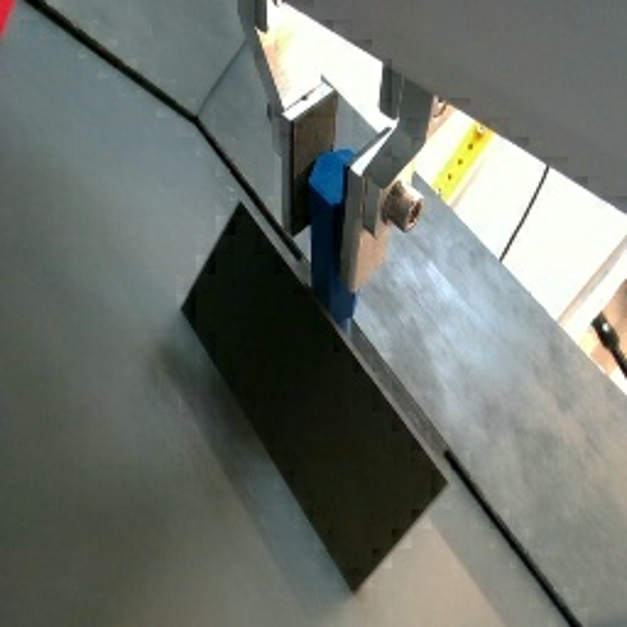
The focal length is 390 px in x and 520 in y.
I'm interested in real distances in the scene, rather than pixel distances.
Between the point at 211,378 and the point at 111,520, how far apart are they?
0.240 feet

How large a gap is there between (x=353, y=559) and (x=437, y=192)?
0.465 m

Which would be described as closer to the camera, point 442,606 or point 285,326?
point 285,326

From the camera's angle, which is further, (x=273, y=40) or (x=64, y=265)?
(x=64, y=265)

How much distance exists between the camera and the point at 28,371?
0.103 metres

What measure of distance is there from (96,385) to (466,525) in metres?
0.263

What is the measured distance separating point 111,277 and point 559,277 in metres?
0.514

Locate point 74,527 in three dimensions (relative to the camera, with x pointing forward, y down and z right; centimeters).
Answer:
(8.7, 3.6, -5.3)

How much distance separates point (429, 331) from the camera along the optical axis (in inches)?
15.63

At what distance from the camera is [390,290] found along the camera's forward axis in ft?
1.351

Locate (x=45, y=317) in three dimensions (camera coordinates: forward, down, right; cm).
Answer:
(11.9, 0.0, -8.2)

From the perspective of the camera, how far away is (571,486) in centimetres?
35.0

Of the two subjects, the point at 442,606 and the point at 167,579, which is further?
the point at 442,606

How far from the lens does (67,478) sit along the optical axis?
0.093 m

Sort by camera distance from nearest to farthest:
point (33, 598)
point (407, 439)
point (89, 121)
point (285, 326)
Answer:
point (33, 598)
point (407, 439)
point (285, 326)
point (89, 121)

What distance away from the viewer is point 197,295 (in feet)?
0.584

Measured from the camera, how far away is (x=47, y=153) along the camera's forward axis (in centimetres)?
18.3

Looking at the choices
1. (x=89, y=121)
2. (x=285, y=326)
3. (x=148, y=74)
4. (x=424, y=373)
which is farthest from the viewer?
(x=148, y=74)

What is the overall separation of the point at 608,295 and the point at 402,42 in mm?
520

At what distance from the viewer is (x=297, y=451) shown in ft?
0.506

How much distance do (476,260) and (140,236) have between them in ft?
1.241

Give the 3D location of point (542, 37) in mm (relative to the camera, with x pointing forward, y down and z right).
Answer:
(55, -30, 34)

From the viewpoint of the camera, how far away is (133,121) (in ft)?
1.028
